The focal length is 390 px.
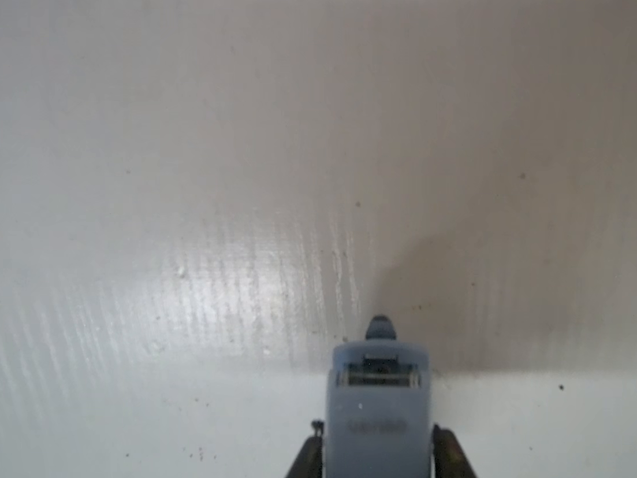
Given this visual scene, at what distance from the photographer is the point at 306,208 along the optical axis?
0.10 metres

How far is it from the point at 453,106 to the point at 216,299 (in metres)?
0.08

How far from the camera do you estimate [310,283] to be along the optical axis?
11.1cm

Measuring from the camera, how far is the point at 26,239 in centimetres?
11.4

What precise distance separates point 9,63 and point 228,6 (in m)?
0.05

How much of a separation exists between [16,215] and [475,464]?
151mm

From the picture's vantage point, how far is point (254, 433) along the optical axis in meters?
0.13

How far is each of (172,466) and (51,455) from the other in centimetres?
3.8

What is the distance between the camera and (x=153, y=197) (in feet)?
0.35

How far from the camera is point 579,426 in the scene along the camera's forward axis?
0.377ft

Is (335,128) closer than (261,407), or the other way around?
(335,128)

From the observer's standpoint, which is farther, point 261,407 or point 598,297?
point 261,407

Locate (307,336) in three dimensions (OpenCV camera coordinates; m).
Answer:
(-0.002, 0.027, 0.116)

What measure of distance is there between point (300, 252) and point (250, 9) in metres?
0.06

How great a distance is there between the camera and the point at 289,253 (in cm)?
10.8

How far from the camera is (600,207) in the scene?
3.71 inches

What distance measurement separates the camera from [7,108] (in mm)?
104

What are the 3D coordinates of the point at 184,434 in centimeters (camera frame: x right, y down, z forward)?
(-4.1, 5.8, 13.1)

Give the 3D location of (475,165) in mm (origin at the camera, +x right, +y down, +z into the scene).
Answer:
(41, -18, 95)

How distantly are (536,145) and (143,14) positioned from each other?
0.320 ft
